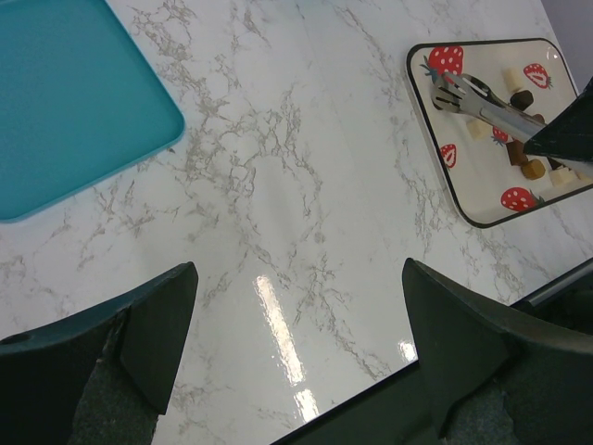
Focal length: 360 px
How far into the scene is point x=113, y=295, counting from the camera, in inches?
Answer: About 12.3 in from the camera.
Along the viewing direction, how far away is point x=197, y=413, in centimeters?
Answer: About 31.9 cm from the camera.
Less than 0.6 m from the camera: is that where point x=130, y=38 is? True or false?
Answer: True
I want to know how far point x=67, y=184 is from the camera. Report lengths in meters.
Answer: 0.314 m, roughly.
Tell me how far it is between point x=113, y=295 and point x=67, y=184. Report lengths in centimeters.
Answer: I'd say 10.5 cm.
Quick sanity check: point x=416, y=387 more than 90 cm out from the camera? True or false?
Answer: False
